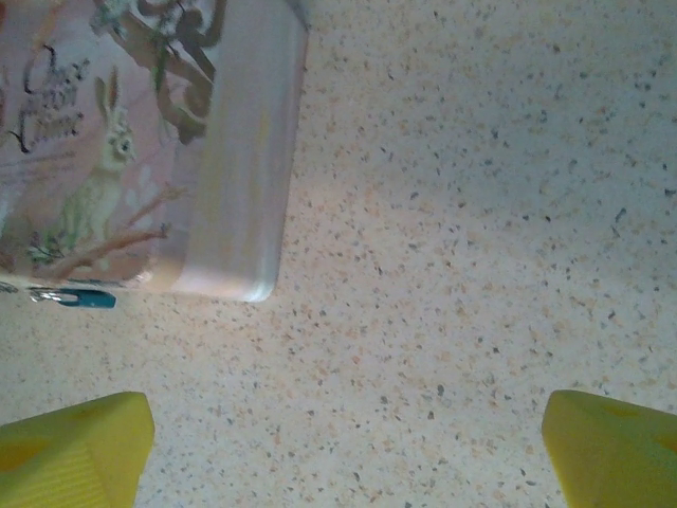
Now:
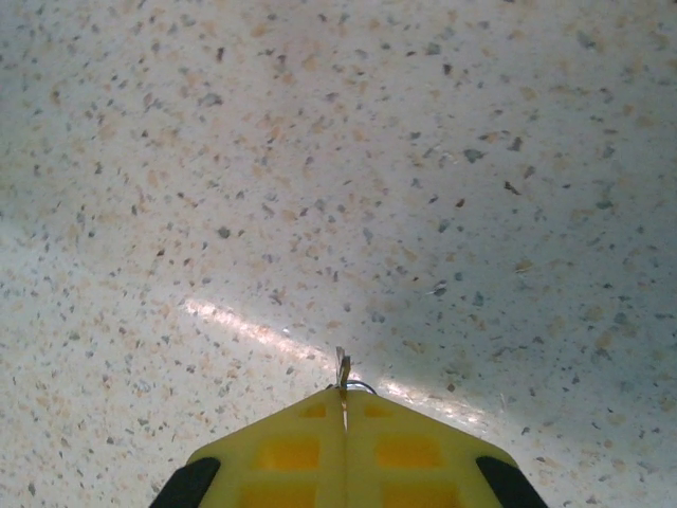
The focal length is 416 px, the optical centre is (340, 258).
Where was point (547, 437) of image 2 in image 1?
out of view
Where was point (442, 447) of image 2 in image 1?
on the gripper
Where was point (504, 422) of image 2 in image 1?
out of view
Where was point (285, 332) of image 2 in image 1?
out of view
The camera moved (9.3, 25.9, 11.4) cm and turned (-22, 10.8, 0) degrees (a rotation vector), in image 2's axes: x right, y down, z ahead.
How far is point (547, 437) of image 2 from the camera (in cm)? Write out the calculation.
Match in image 1: out of view, so can't triangulate
Estimated depth ≈ 10.8 cm
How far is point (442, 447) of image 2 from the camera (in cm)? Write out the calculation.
Match in image 1: it moves with the camera, so can't triangulate
Estimated depth ≈ 6.7 cm
